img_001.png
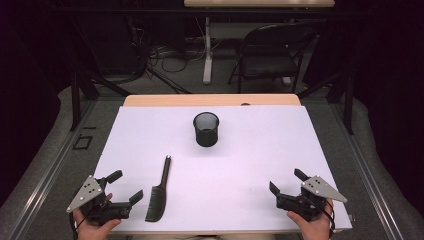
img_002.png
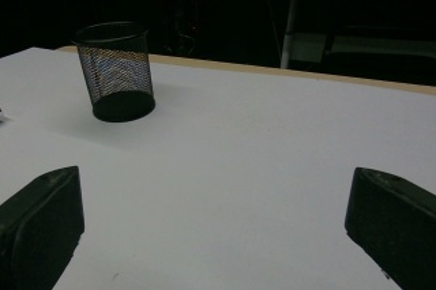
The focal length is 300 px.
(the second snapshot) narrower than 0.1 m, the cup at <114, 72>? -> Yes.
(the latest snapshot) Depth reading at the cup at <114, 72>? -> Around 0.328 m.
